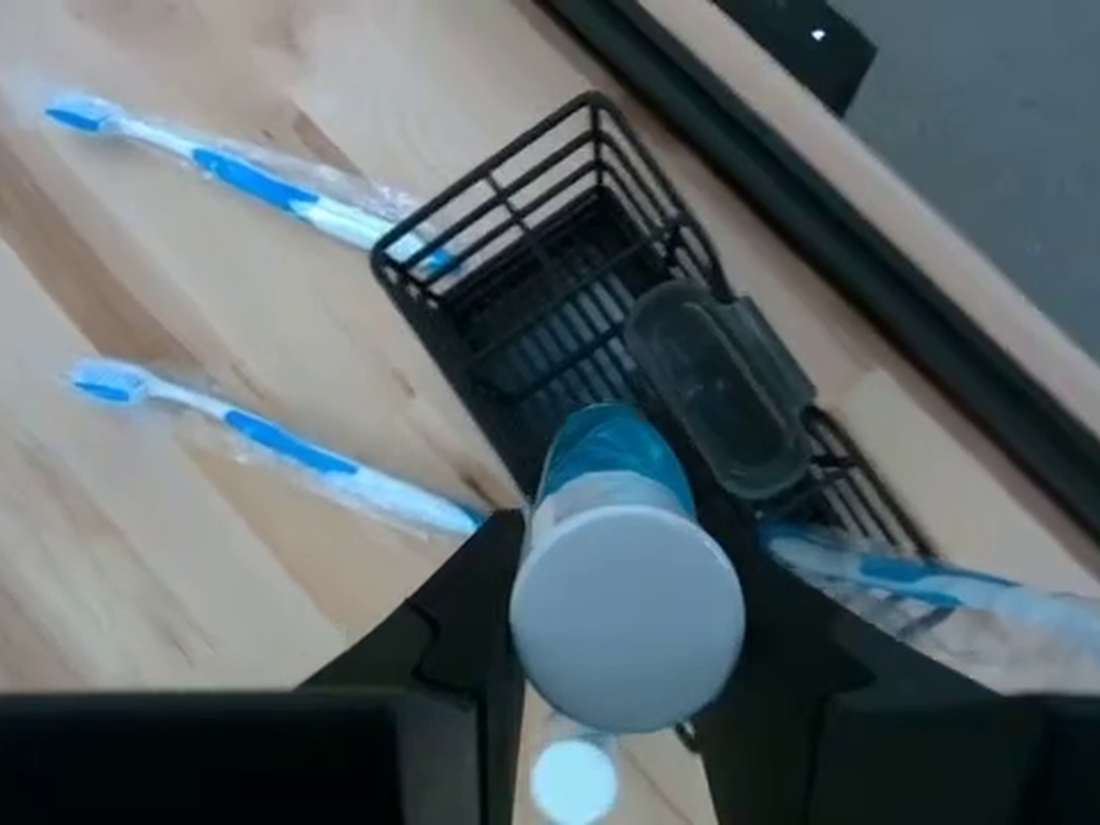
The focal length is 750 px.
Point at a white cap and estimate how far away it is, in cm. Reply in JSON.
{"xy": [629, 596], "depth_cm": 7.1}
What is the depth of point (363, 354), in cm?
29.4
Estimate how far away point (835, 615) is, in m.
0.072
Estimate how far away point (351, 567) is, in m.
0.292
